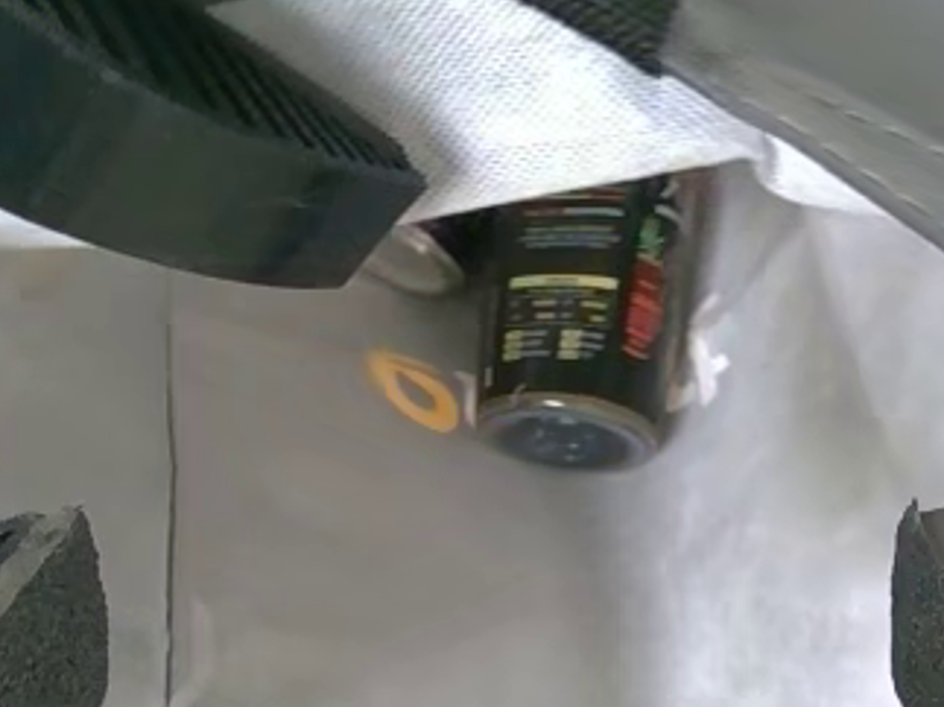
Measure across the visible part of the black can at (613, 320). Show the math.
Actual span ~ 6.5 cm
Edges: (486, 309), (684, 327)
Span in pixels = sqrt((684 - 486)**2 + (327 - 309)**2) = 199 px
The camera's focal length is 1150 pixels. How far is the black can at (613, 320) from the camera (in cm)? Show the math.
Distance = focal length * actual span / span in pixels = 1150 * 6.5 / 199 = 37.6 cm
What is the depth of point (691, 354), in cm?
37.6
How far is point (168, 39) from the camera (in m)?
0.14
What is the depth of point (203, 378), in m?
0.31
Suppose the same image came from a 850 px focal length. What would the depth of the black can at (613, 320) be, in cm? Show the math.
Distance = focal length * actual span / span in pixels = 850 * 6.5 / 199 = 27.8 cm
